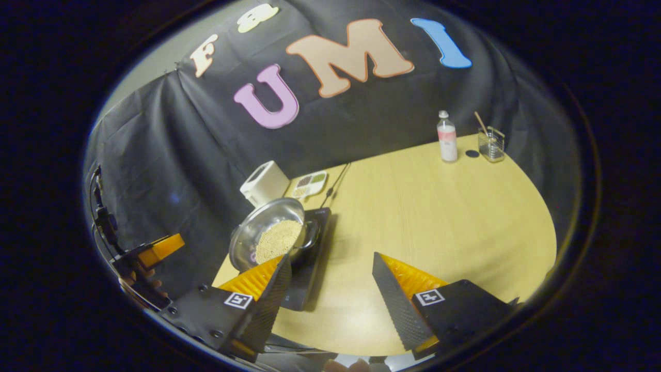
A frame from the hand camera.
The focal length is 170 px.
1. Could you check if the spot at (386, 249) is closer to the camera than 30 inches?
yes
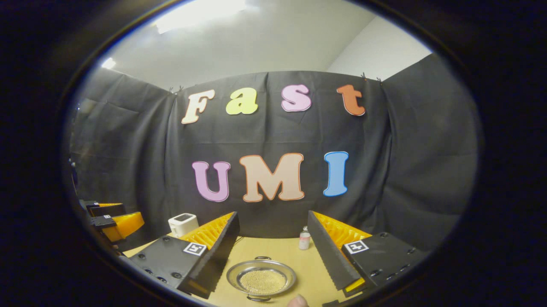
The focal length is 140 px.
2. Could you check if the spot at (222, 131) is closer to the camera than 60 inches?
yes
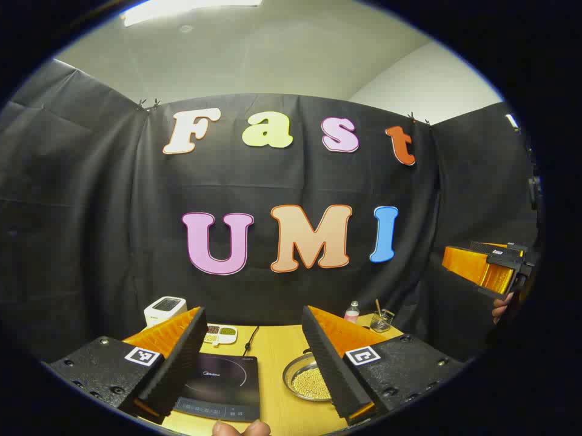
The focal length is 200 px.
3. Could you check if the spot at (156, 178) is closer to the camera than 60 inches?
yes
